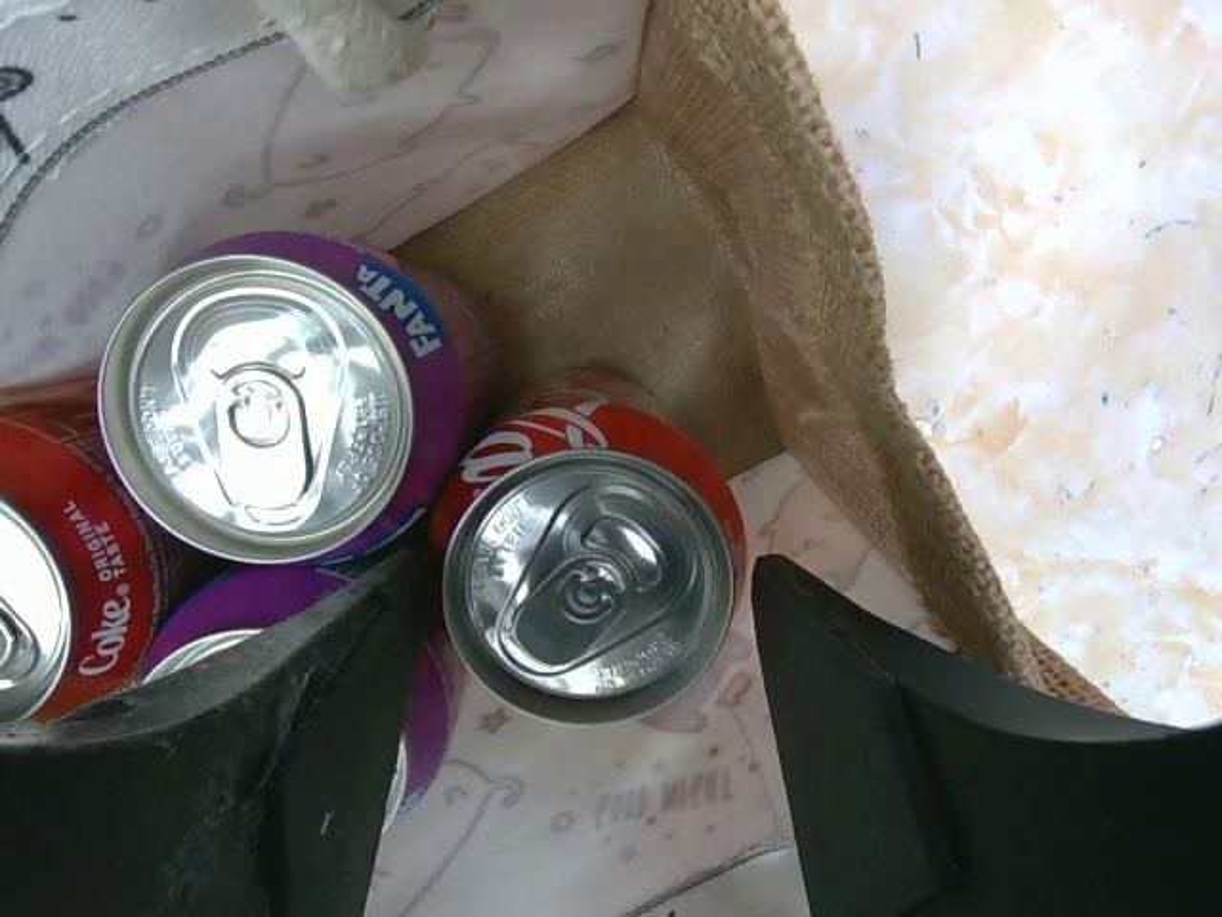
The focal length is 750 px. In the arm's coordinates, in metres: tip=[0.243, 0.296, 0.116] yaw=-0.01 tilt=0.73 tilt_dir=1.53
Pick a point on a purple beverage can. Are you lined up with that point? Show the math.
Purple beverage can: pixel (294, 386)
Spot straight below the gripper: (592, 566)
Error right in the picture ~ -0.052 m
Error up in the picture ~ 0.034 m
Picture right, in the arm's axes = (cos(yaw), sin(yaw)) = (cos(-0.01), sin(-0.01)) = (1.000, -0.010)
Picture up, in the arm's axes = (-sin(yaw), cos(yaw)) = (0.010, 1.000)
Move = error right * picture right + error up * picture up = -0.052 * (1.000, -0.010) + 0.034 * (0.010, 1.000) = (-0.052, 0.035) m
New position = tip + move = (0.243, 0.296) + (-0.052, 0.035) = (0.191, 0.331) m
Length of the move = sqrt((-0.052)**2 + 0.035**2) = 0.063 m
Lined up (within 0.02 m)? 0.063 >= 0.02, so no
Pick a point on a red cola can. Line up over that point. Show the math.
Red cola can: pixel (90, 574)
Spot straight below the gripper: (592, 566)
Error right in the picture ~ -0.092 m
Error up in the picture ~ 0.000 m
Picture right, in the arm's axes = (cos(yaw), sin(yaw)) = (cos(-0.01), sin(-0.01)) = (1.000, -0.010)
Picture up, in the arm's axes = (-sin(yaw), cos(yaw)) = (0.010, 1.000)
Move = error right * picture right + error up * picture up = -0.092 * (1.000, -0.010) + 0.000 * (0.010, 1.000) = (-0.092, 0.001) m
New position = tip + move = (0.243, 0.296) + (-0.092, 0.001) = (0.151, 0.297) m
Length of the move = sqrt((-0.092)**2 + 0.001**2) = 0.092 m
Lined up already (within 0.02 m)? 0.092 >= 0.02, so no
